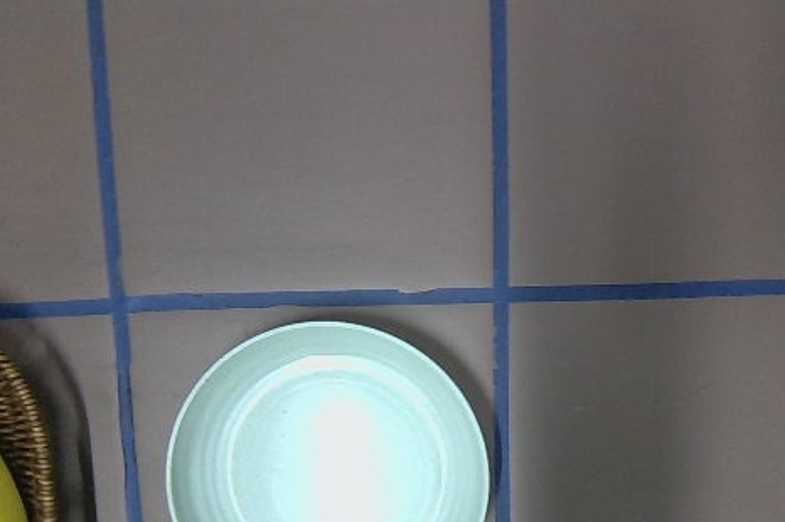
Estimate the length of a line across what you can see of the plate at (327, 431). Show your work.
Physical size ≈ 20.0 cm
Edge pixels: (173, 436), (485, 512)
Size in the image = sqrt((485 - 173)^2 + (512 - 436)^2) = 321 px
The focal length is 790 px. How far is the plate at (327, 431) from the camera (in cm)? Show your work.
Depth = focal length * physical size / size in the image = 790 * 20.0 / 321 = 49.2 cm
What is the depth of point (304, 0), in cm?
47.0
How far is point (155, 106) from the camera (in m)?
0.476
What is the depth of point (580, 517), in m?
0.519
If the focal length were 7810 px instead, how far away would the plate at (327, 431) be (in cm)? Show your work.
Depth = focal length * physical size / size in the image = 7810 * 20.0 / 321 = 486.6 cm
